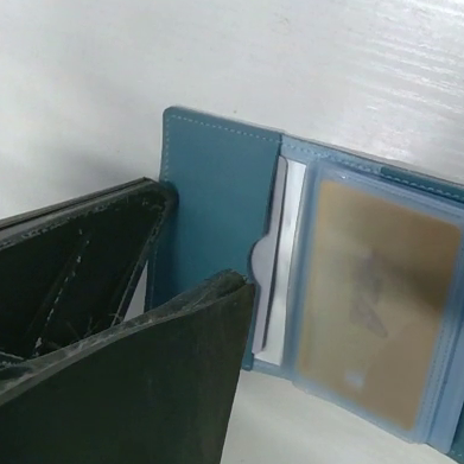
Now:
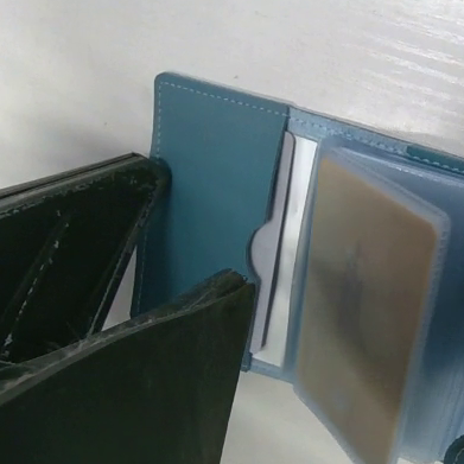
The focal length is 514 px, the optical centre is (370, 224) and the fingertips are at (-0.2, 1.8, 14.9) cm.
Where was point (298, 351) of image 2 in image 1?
[298, 350]
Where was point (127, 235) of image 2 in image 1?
[140, 250]
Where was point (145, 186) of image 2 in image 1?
[155, 207]
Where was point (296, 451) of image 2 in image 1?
[293, 446]
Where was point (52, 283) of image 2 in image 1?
[75, 293]
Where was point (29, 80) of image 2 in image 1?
[48, 114]
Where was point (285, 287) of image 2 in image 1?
[282, 294]
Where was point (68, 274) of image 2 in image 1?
[89, 285]
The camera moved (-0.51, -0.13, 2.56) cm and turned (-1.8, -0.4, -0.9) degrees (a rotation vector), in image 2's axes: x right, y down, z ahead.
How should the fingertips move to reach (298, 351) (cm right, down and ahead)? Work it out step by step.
Same point in image 1: (298, 350)
Lens distortion: small
With the camera's turn undone = (298, 350) rotated by (1.8, 0.4, 0.9) degrees = (300, 332)
Shift in y = 332 - 351 = -19 px
Pixels from centre = 332 - 224 = 108 px
Depth = (focal length × move down - pixels from centre × move ahead) / shift = (514 × (-0.13) - 108 × 2.56) / (-19) = (-66.82 - 276.48) / (-19) = -343.3 / (-19) = 18.1 cm
Right of the camera = (x - centre x) × depth / focal length = (298 - 370) × 18.1 / 514 = -2.5 cm
Down from the camera = (y - centre y) × depth / focal length = (351 - 224) × 18.1 / 514 = 4.5 cm
Offset = (right, down, depth) - fingertips = (-2.5, 4.5, 18.1) - (-0.2, 1.8, 14.9) = (-2.3, 2.7, 3.2) cm
Would the fingertips close on that exact spot? no
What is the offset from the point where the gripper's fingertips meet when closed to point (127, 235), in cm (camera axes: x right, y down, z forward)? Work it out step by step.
Same point in image 1: (140, 250)
Lens distortion: small
With the camera's turn undone = (140, 250) rotated by (1.8, 0.4, 0.9) degrees = (144, 230)
Shift in x = 144 - 127 = 17 px
Pixels from centre = 144 - 370 = -226 px
Depth = (focal length × move right - pixels from centre × move ahead) / shift = (514 × (-0.51) - (-226) × 2.56) / 17 = (-262.14 - (-578.56)) / 17 = 316.42 / 17 = 18.6 cm
Right of the camera = (x - centre x) × depth / focal length = (127 - 370) × 18.6 / 514 = -8.8 cm
Down from the camera = (y - centre y) × depth / focal length = (235 - 224) × 18.6 / 514 = 0.4 cm
Offset = (right, down, depth) - fingertips = (-8.8, 0.4, 18.6) - (-0.2, 1.8, 14.9) = (-8.6, -1.4, 3.7) cm
Would the fingertips close on that exact spot? no
